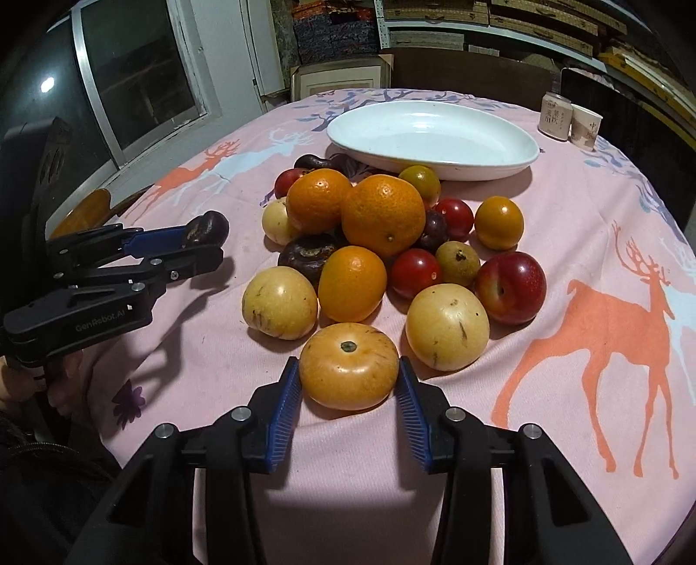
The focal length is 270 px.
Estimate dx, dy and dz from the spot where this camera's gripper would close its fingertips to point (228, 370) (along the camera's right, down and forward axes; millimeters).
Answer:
(-69, 5, 6)

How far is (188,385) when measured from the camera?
0.425ft

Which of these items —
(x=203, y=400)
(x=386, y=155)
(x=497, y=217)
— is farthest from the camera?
(x=386, y=155)

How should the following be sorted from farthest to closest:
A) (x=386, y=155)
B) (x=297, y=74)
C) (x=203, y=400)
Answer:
(x=297, y=74) → (x=386, y=155) → (x=203, y=400)

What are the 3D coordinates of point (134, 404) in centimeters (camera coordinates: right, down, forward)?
(-13.5, 6.8, 11.7)

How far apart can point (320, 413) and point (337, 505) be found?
4.5cm

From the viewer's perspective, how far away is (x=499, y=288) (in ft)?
0.392

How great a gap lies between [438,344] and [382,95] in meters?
0.649

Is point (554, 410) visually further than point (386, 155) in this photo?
No

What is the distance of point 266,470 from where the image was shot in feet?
0.197

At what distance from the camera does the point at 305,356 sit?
11.3 centimetres

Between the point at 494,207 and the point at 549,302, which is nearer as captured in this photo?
the point at 549,302

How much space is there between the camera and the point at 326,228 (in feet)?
0.518

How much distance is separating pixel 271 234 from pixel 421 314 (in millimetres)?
127

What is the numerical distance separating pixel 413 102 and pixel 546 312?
1.244 feet

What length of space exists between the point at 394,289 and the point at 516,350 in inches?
3.14

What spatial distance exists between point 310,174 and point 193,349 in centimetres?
13.2

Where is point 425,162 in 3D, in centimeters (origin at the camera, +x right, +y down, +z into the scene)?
(6.1, -10.8, 19.1)

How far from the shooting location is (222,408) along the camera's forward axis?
0.120 meters

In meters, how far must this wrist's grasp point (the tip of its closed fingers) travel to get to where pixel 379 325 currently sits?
0.030

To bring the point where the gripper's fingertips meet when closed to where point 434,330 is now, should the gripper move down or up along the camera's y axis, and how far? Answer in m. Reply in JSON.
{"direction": "up", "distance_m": 0.022}

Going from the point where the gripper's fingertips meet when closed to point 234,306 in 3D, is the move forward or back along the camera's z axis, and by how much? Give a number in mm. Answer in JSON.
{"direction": "forward", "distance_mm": 37}

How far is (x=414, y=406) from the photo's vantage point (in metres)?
0.083

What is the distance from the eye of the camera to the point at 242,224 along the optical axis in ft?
0.751

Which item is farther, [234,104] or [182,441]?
[234,104]

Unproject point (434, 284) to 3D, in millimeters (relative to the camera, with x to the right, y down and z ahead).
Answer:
(45, -6, 137)

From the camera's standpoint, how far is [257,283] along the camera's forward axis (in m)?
0.132
